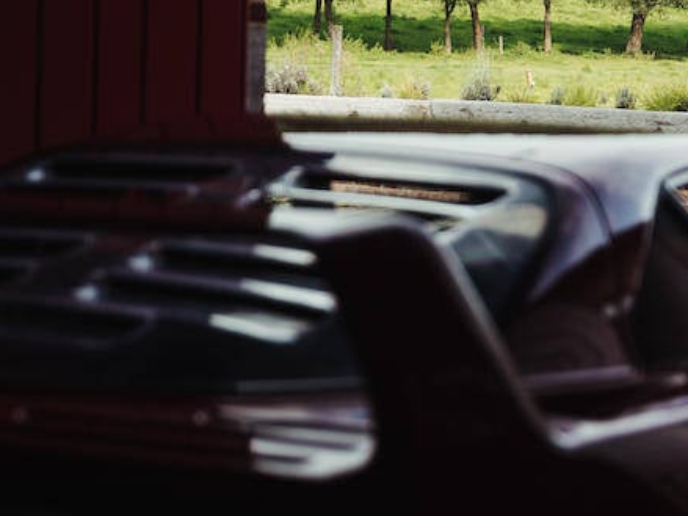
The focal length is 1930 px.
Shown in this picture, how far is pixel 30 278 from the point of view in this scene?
298 centimetres

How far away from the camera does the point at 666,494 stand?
104 inches

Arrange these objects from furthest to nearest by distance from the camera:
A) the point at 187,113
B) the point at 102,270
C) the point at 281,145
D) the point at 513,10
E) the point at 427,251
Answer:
1. the point at 513,10
2. the point at 187,113
3. the point at 281,145
4. the point at 102,270
5. the point at 427,251

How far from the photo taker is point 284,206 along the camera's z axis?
3.36 m

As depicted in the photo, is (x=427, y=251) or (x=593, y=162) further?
(x=593, y=162)

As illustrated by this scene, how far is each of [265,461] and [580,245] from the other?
35.4 inches

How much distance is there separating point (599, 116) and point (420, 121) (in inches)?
892

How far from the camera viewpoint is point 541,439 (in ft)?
7.84

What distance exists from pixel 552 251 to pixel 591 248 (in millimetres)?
79

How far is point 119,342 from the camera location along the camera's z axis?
8.87 feet

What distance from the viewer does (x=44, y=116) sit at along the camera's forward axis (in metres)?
6.49

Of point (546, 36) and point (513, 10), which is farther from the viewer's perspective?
point (513, 10)

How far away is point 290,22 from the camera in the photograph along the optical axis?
63.6 meters

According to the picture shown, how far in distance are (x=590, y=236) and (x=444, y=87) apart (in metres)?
45.3

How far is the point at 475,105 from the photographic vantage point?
2880 centimetres

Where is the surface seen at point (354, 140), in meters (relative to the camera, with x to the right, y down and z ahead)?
(0.02, -0.22, 3.56)

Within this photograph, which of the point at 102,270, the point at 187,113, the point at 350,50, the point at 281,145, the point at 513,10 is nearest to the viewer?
the point at 102,270

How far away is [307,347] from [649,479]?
52cm

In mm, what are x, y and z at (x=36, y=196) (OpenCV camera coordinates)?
(-536, -107, 3414)

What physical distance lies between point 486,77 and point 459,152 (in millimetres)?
29608

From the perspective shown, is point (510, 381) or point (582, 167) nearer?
point (510, 381)

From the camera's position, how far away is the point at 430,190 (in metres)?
3.42

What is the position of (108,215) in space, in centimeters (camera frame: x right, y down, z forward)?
(-30, -5, 248)
